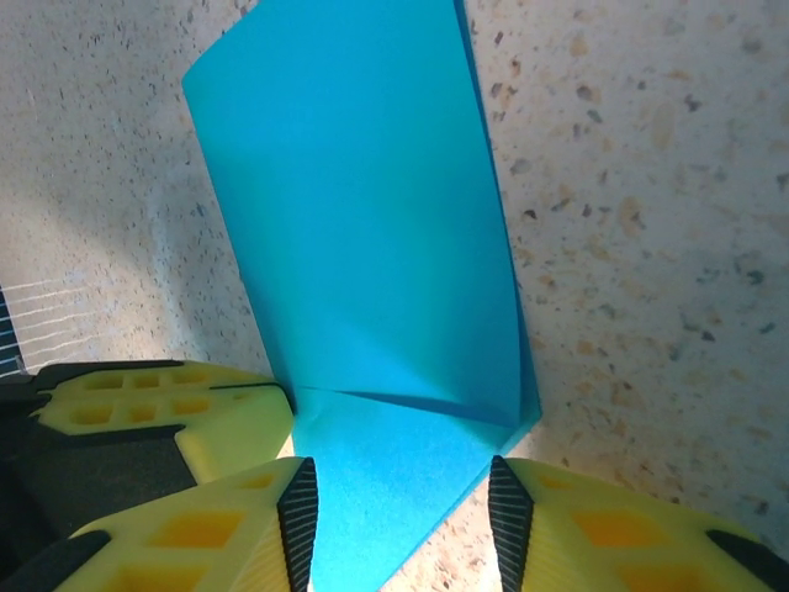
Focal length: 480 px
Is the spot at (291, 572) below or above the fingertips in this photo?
The spot at (291, 572) appears below the fingertips in the photo.

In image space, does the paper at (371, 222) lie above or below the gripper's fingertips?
The paper at (371, 222) appears above the gripper's fingertips in the picture.

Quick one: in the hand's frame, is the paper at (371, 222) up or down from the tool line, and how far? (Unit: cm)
It's 4.0cm up in the gripper's frame.

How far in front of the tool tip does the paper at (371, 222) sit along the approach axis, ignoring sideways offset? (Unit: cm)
3.8cm along the approach axis.

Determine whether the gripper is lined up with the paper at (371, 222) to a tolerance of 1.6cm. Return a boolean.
False

